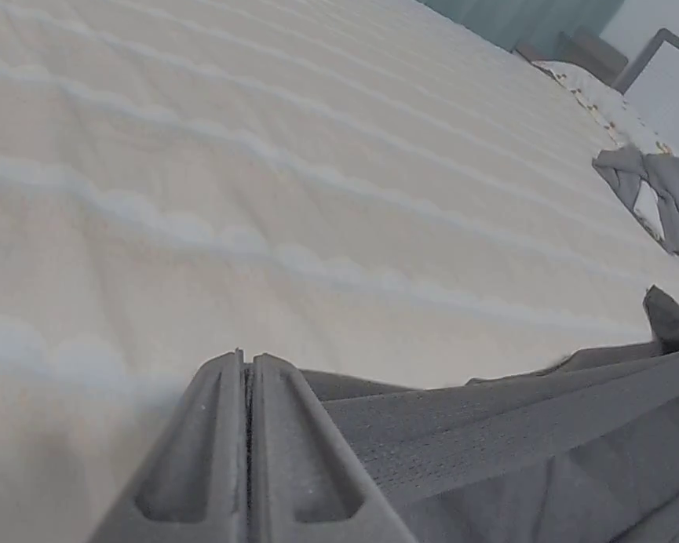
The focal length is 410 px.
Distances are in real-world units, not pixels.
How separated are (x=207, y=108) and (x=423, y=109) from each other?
0.917 ft

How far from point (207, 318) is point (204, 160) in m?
0.097

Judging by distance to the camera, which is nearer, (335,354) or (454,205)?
(335,354)

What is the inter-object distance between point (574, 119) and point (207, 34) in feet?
3.371

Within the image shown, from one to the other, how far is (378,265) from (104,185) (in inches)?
6.01

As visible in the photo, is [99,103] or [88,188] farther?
[99,103]

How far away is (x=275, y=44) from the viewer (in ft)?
1.174

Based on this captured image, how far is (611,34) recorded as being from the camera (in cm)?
164.4

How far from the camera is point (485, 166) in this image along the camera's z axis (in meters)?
0.422

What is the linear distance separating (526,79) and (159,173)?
3.763 feet

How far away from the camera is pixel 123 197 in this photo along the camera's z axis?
0.550 feet

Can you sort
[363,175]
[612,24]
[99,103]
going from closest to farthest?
[99,103] < [363,175] < [612,24]

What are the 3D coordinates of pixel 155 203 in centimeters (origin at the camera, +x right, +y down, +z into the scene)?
(-8.6, -2.9, 17.7)

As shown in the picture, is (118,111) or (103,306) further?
(118,111)

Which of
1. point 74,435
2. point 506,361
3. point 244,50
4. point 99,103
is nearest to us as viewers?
point 74,435

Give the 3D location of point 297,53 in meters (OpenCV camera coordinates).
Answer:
(-0.036, -0.214, 0.365)

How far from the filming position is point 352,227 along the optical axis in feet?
0.804

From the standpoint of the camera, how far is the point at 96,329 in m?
0.132

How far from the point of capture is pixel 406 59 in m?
0.545

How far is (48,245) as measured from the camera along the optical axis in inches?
5.31

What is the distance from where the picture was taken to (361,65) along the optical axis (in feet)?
1.416

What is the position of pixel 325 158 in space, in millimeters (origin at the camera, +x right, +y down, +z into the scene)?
(-8, -77, 275)

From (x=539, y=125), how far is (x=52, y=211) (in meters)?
0.793
